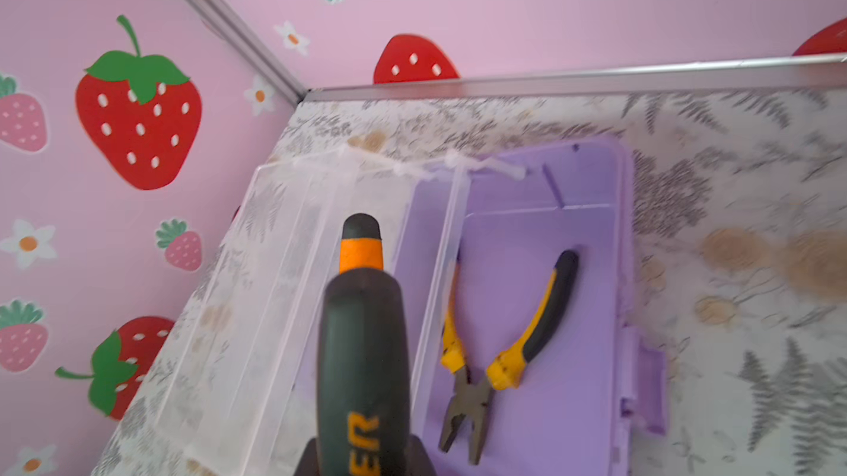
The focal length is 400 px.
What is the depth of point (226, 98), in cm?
67.8
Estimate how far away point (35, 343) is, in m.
0.56
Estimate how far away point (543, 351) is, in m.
0.29
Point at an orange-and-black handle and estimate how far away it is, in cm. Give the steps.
Location: (504, 372)
Edges: (496, 390), (579, 259)
Apparent span = √((579 − 496)² + (390 − 259)²) = 155 px
Actual span ≈ 10.7 cm
Distance from the camera = focal length × actual span ÷ apparent span = 400 × 10.7 ÷ 155 = 27.6 cm
